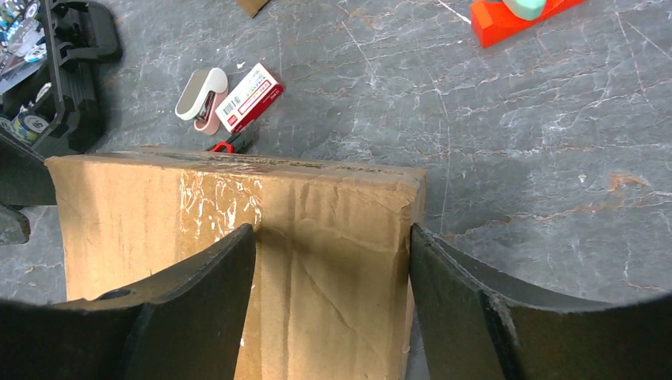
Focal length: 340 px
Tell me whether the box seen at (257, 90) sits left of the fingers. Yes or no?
yes
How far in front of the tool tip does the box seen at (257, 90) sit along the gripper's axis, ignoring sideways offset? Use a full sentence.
The approach depth from the fingertips to the box seen at (257, 90) is about 0.206 meters.
